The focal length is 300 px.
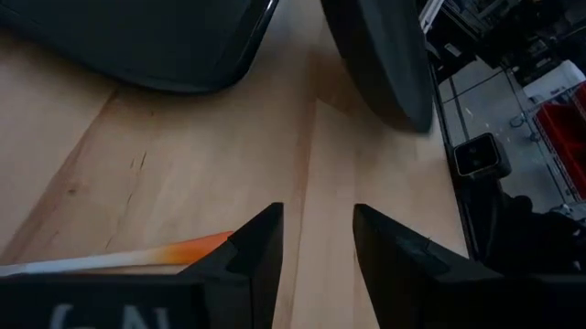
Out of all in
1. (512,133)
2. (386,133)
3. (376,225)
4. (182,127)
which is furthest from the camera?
(512,133)

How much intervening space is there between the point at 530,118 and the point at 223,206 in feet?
10.817

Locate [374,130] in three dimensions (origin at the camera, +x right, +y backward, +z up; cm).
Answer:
(9.7, -36.2, 4.6)

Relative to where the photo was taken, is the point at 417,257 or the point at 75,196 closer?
the point at 417,257

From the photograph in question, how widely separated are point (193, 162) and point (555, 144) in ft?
9.309

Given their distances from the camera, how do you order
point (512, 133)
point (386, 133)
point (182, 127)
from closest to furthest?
1. point (182, 127)
2. point (386, 133)
3. point (512, 133)

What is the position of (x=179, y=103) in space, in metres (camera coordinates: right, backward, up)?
(-0.086, -0.217, 0.047)

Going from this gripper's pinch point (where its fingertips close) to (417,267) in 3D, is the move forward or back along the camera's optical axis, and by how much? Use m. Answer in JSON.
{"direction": "back", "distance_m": 0.048}

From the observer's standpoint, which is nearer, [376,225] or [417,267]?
[417,267]

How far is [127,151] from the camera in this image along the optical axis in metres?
0.179

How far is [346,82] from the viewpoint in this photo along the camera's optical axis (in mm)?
385

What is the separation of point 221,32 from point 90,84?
0.133m

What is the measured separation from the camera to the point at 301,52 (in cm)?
35.5

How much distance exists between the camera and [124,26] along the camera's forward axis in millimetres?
219

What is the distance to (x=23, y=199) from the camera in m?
0.139

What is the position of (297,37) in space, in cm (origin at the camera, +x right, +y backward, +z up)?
(0.2, -36.3, 16.1)

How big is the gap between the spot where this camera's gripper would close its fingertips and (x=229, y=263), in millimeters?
53

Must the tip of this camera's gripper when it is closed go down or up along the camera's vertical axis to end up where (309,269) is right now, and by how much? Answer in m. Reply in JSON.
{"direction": "down", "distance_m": 0.056}

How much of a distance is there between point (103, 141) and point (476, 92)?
119.63 inches

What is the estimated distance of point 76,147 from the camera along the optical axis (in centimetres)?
16.3

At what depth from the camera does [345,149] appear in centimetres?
31.3

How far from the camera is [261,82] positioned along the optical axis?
286mm

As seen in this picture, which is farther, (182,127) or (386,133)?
(386,133)

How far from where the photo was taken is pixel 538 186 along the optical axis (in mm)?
2305

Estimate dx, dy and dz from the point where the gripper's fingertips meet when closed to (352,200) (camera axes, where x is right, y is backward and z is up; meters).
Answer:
(0.045, -0.173, -0.013)

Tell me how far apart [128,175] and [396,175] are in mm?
257

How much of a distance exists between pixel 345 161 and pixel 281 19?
0.196 m
